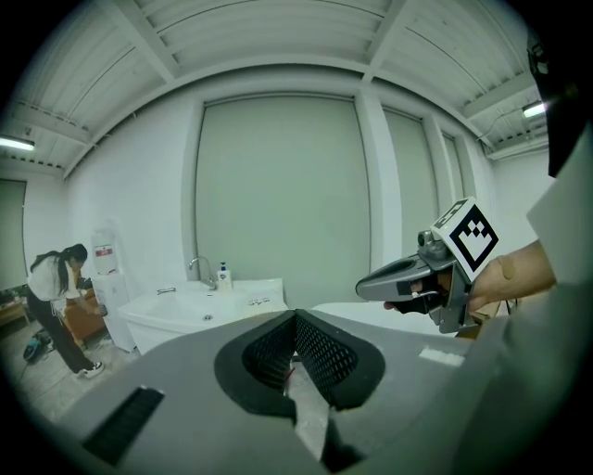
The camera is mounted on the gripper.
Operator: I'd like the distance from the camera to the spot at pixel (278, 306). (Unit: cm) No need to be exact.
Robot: ~62 centimetres
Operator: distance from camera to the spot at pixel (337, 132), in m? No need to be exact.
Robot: ~1.11 metres
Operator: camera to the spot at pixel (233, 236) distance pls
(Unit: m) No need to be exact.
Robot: ~1.10 metres
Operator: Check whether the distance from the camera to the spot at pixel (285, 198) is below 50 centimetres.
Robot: no
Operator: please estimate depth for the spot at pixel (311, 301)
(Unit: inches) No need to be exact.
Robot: ~47 inches
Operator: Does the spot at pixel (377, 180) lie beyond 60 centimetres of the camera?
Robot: yes
